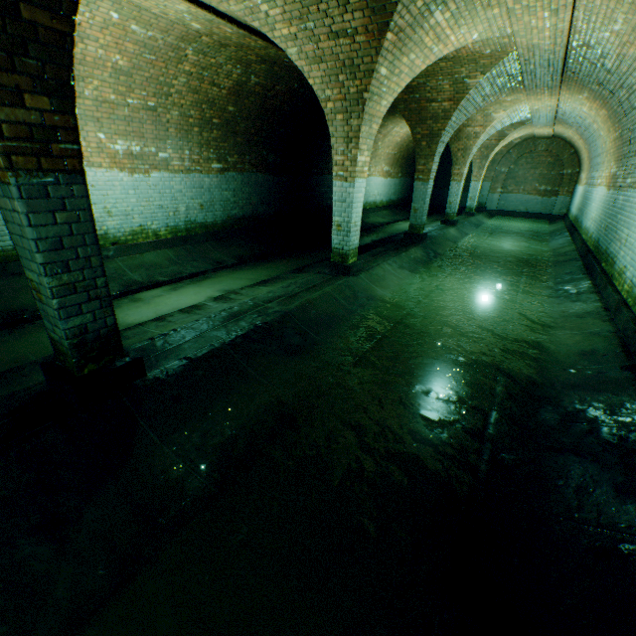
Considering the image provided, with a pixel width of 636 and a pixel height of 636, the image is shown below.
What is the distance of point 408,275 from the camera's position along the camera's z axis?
7.87 m

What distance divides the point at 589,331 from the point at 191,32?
28.9ft

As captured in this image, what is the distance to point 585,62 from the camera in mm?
6688

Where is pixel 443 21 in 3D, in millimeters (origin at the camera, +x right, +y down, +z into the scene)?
(1884, -4445, 4766)

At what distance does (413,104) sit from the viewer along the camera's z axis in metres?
8.77

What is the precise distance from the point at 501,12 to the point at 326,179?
9319 mm

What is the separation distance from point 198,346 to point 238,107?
25.8ft

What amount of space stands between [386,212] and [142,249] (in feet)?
50.0

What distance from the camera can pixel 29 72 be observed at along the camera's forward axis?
2.03m

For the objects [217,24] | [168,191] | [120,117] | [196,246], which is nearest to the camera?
[217,24]

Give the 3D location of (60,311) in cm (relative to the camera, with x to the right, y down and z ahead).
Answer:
(-208, -5, 256)

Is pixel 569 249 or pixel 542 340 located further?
pixel 569 249

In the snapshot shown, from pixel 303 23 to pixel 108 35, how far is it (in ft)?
11.8

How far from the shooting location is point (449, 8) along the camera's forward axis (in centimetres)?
454

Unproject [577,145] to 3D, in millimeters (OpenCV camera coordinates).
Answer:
(13152, -8726, 16094)

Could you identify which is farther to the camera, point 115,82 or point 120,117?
point 120,117

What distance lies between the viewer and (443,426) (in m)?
3.41

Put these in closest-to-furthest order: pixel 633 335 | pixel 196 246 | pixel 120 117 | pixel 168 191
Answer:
pixel 633 335
pixel 120 117
pixel 168 191
pixel 196 246

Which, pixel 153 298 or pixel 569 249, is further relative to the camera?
pixel 569 249

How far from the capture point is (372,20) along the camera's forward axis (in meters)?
4.29

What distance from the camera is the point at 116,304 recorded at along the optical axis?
6.09 m

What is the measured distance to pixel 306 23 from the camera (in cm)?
466

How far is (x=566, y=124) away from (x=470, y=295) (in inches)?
489
